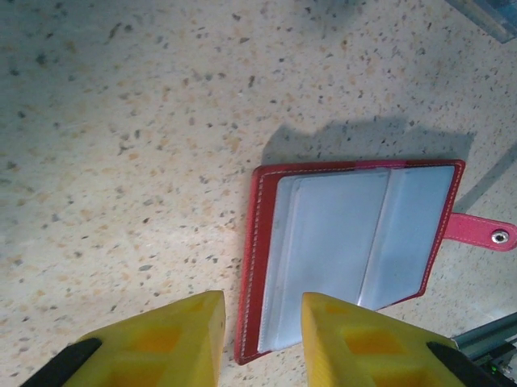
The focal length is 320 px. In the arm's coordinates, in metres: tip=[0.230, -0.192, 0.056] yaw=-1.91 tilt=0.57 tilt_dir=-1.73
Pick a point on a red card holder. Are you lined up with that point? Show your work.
Red card holder: at (478, 231)
Spot straight below the gripper: (202, 240)
Offset right in the picture ≈ 0.197 m
Offset up in the picture ≈ -0.044 m (measured parallel to the ground, though from here the point appears above the landing spot)
Picture right, in the arm's axes = (cos(yaw), sin(yaw)) = (cos(-1.91), sin(-1.91)) = (-0.333, -0.943)
Picture up, in the arm's axes = (-sin(yaw), cos(yaw)) = (0.943, -0.333)
Move = offset right × picture right + offset up × picture up = 0.197 × (-0.333, -0.943) + (-0.044) × (0.943, -0.333) = (-0.107, -0.171) m
New position = tip + move = (0.230, -0.192) + (-0.107, -0.171) = (0.123, -0.363) m
Length of the move = √((-0.107)² + (-0.171)²) = 0.202 m
Lined up (within 0.02 m)? 0.202 ≥ 0.02, so no
